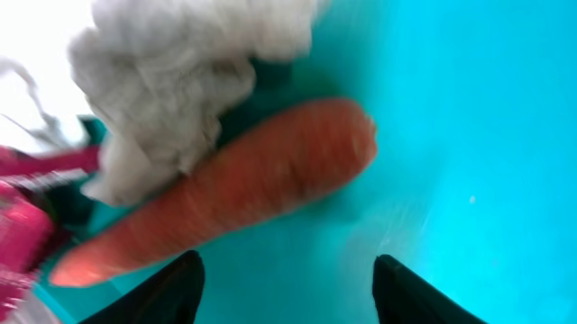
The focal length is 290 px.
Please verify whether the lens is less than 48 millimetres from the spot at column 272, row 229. No
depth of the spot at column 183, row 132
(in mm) Approximately 82 millimetres.
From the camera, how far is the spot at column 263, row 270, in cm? 12.5 centimetres.
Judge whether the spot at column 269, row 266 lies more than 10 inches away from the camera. No
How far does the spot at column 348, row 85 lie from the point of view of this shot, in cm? Somewhere near 10.0 centimetres.
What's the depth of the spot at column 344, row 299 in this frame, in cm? That's 12.8 centimetres.
